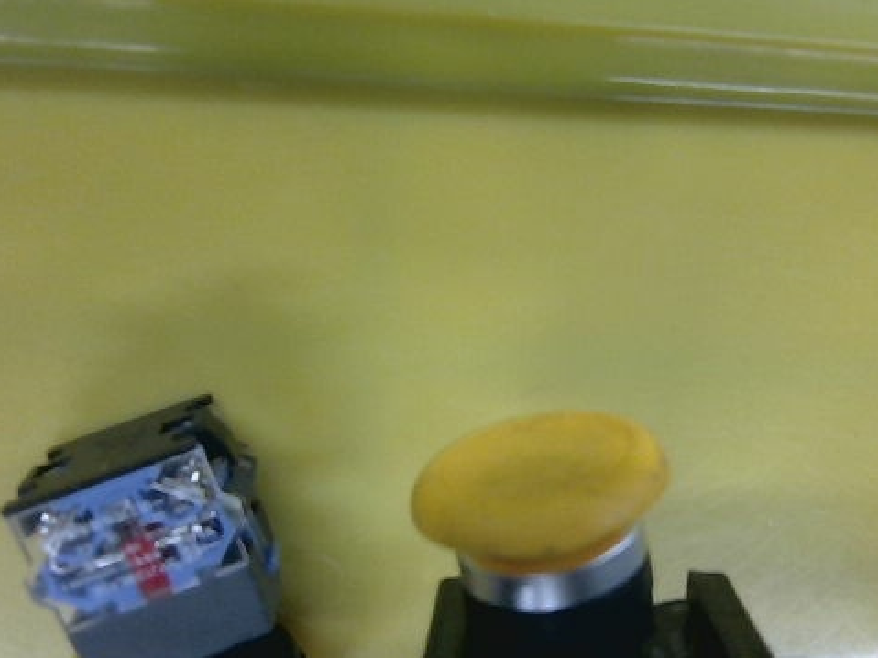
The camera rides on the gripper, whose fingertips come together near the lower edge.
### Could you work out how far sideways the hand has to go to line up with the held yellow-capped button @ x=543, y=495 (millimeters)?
Left by 8 mm.

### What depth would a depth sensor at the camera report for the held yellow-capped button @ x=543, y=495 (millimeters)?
About 148 mm.

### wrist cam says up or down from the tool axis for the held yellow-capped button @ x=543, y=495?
Up.

